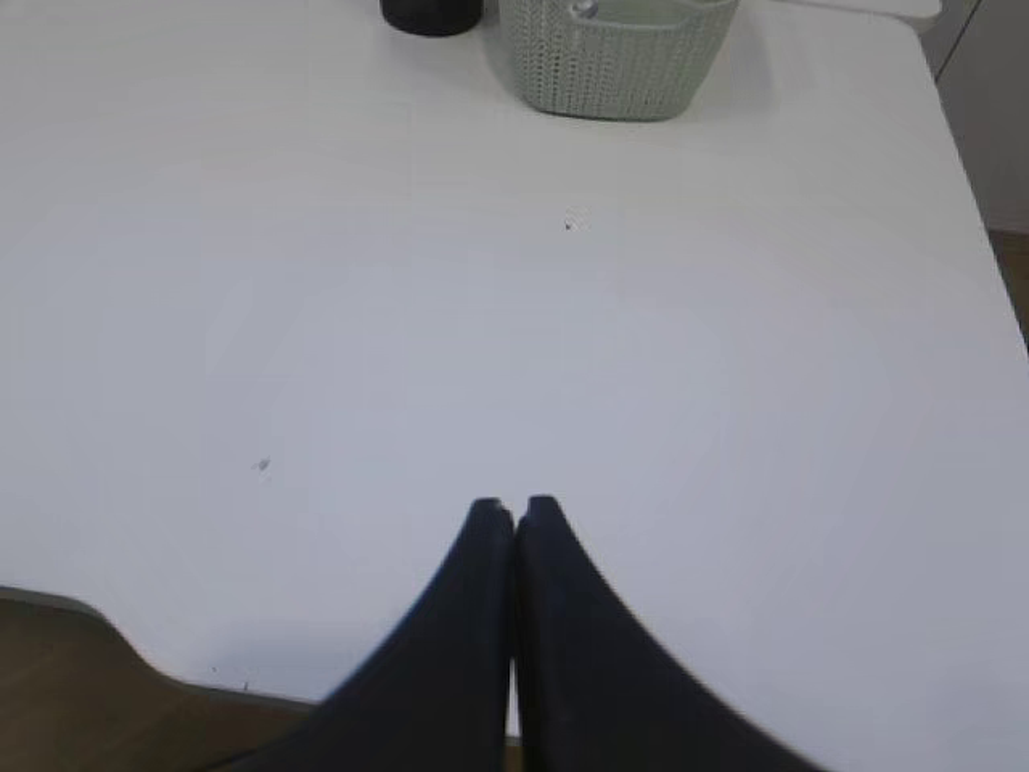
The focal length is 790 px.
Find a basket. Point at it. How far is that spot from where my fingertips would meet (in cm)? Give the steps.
Where the fingertips would meet: pixel (510, 522), depth ≈ 12.1 cm
Basket: pixel (619, 60), depth ≈ 49.2 cm
Ahead = object depth - fingertip depth = 49.2 - 12.1 = 37.1 cm
Right of the fingertips ≈ 6.4 cm
Down from the fingertips ≈ -20.9 cm
Total distance = √(ahead² + right² + down²) = √(37.1² + 6.4² + (-20.9)²) = 43.1 cm
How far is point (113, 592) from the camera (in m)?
0.327
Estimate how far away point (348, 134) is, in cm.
51.5
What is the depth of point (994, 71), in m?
1.253
